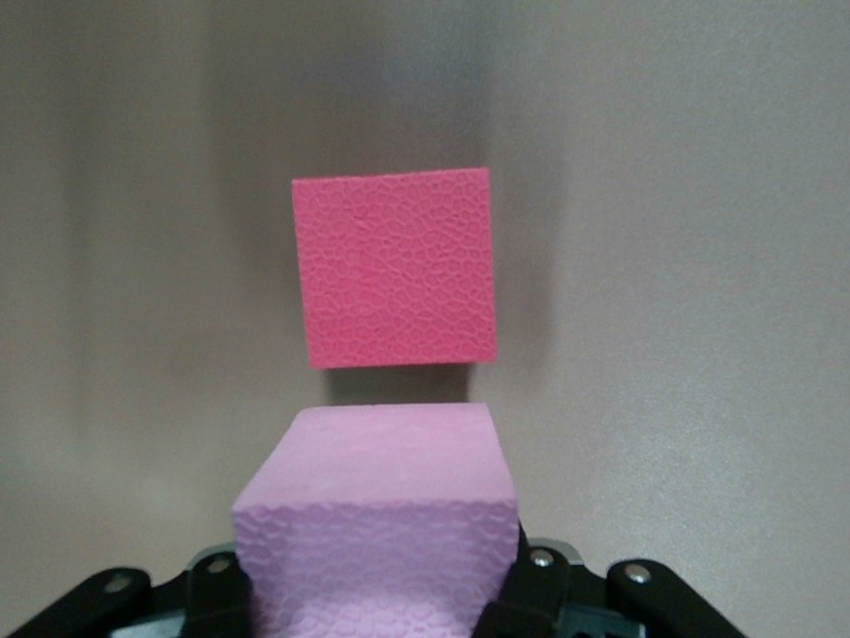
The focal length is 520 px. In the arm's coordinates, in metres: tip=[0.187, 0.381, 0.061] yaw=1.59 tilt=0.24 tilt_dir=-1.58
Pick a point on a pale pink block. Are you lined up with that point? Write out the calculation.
Pale pink block: pixel (376, 524)
Spot straight below the gripper: (394, 508)
Error right in the image ≈ 0.012 m, ignoring height (the point only appears left of the landing spot because of the viewpoint)
Error up in the image ≈ 0.023 m, ignoring height (the point only appears below the landing spot because of the viewpoint)
Image right, in the arm's axes = (cos(yaw), sin(yaw)) = (cos(1.59), sin(1.59)) = (-0.019, 1.000)
Image up, in the arm's axes = (-sin(yaw), cos(yaw)) = (-1.000, -0.019)
Move = error right × image right + error up × image up = 0.012 × (-0.019, 1.000) + 0.023 × (-1.000, -0.019) = (-0.023, 0.012) m
Goal = tip + move = (0.187, 0.381) + (-0.023, 0.012) = (0.164, 0.393) m
Length of the move = √((-0.023)² + 0.012²) = 0.026 m
Lined up (within 0.02 m)? 0.026 ≥ 0.02, so no
